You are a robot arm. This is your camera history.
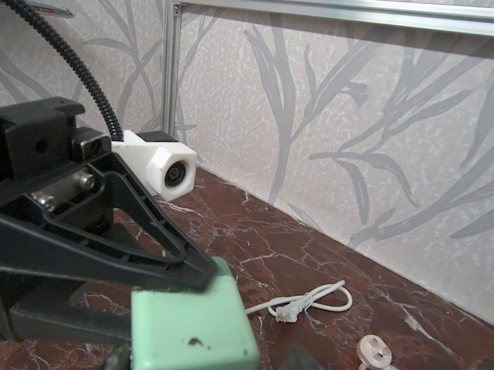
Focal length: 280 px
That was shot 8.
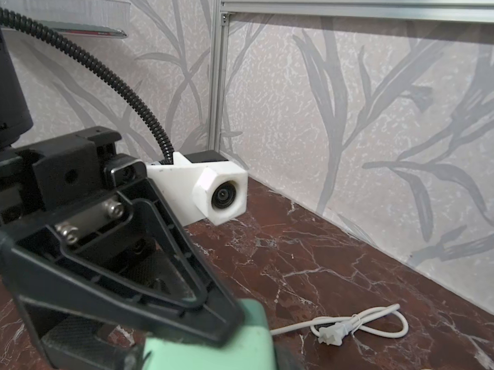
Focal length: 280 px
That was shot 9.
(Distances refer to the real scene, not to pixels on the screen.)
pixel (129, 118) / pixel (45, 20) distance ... 27 cm
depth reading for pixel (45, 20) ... 46 cm
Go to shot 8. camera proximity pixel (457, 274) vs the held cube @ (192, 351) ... the held cube @ (192, 351)
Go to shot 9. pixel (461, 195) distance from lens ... 53 cm
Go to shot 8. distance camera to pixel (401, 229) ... 59 cm
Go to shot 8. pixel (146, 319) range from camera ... 9 cm
